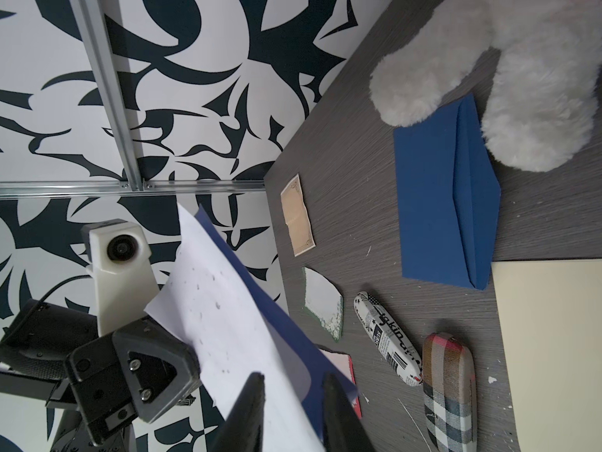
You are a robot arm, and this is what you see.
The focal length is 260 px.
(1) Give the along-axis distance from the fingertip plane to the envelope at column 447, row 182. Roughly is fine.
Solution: 0.28 m ahead.
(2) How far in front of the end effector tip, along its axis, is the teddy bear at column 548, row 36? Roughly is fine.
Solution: 0.18 m in the pointing direction.
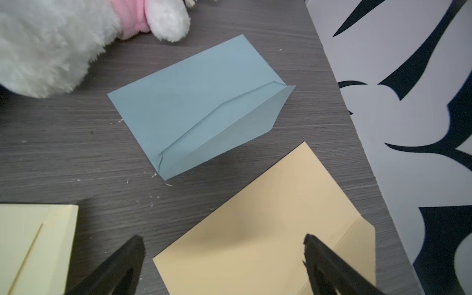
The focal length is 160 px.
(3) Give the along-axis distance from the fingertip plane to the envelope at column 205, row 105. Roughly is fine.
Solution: 0.15 m ahead.
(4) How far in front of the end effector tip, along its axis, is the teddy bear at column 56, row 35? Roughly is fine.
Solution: 0.09 m in the pointing direction.
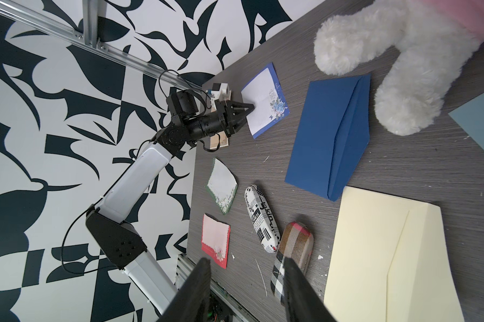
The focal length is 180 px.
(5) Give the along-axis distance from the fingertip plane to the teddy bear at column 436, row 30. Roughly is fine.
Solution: 0.19 m ahead.
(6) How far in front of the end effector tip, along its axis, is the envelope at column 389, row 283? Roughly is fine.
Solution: 0.10 m in the pointing direction.
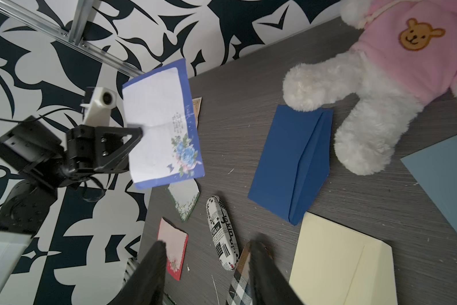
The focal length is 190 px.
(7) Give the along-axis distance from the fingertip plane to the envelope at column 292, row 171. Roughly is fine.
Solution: 0.27 m ahead.
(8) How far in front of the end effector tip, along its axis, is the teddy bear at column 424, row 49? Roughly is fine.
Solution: 0.19 m in the pointing direction.
